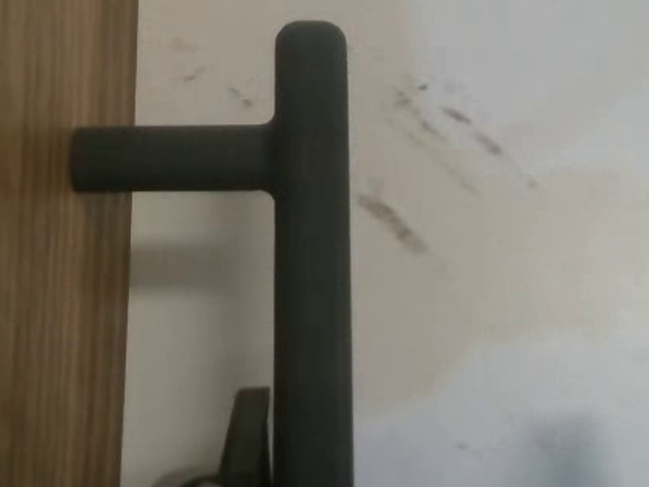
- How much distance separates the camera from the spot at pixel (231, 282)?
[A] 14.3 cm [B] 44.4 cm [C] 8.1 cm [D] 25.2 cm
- [D] 25.2 cm
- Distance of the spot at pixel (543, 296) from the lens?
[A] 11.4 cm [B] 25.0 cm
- [B] 25.0 cm
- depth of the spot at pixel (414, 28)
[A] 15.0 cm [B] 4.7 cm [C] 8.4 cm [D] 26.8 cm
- [D] 26.8 cm
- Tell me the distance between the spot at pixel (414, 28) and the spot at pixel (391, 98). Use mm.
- 22 mm
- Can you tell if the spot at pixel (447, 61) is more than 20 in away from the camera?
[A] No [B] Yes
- [A] No
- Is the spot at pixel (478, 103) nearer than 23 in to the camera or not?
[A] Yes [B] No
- [A] Yes
